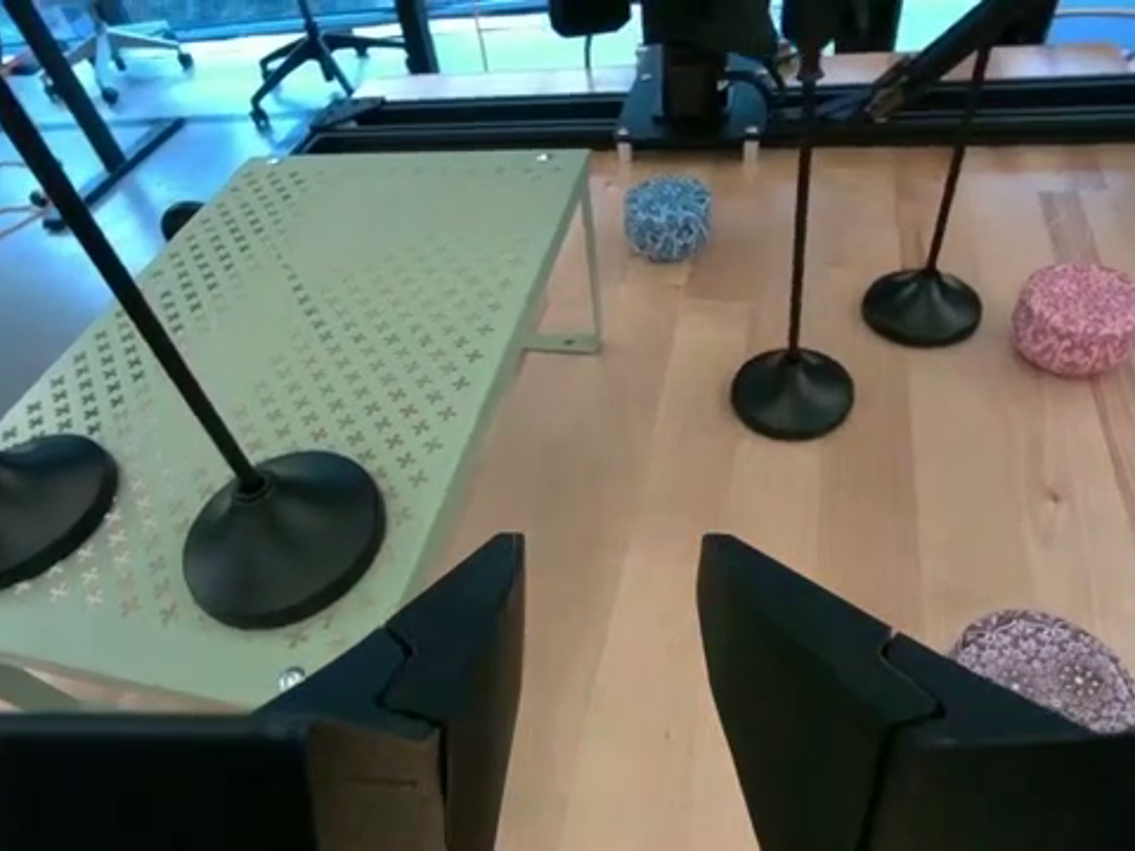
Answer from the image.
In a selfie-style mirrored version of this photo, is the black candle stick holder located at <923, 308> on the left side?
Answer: yes
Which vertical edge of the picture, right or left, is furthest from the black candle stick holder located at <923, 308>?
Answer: left
